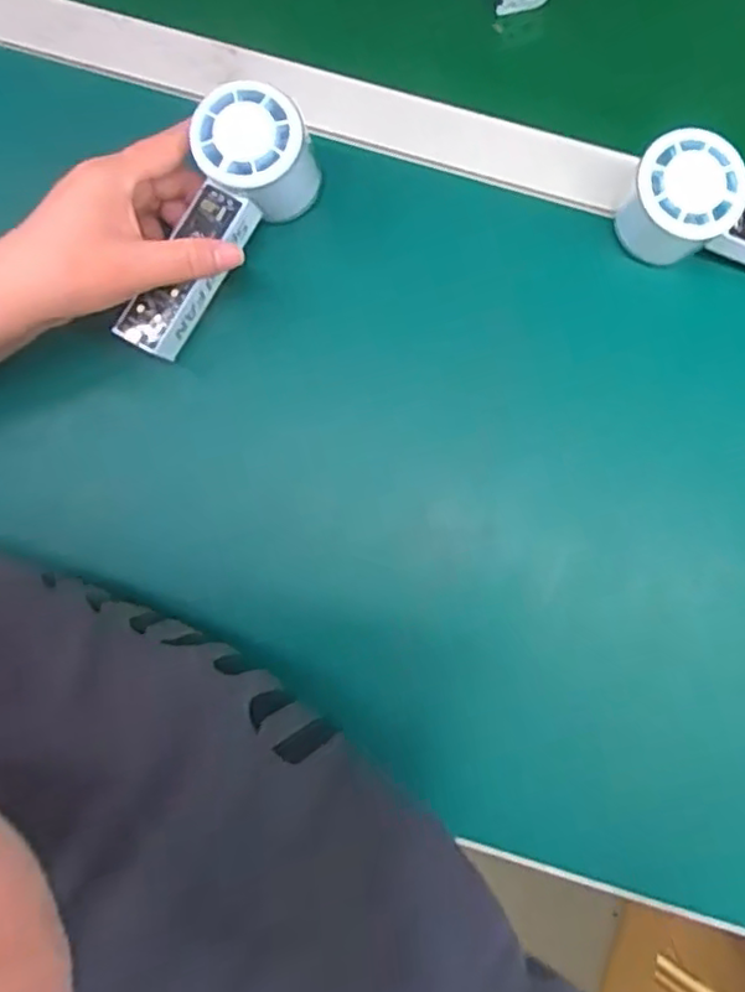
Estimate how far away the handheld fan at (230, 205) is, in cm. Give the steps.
Edge pixels: (274, 88), (171, 362)
Real size: about 16.2 cm
Size in pixels = sqrt((274 - 171)^2 + (362 - 88)^2) = 293 px
Focal length: about 720 px
Depth = focal length * real size / size in pixels = 720 * 16.2 / 293 = 39.8 cm
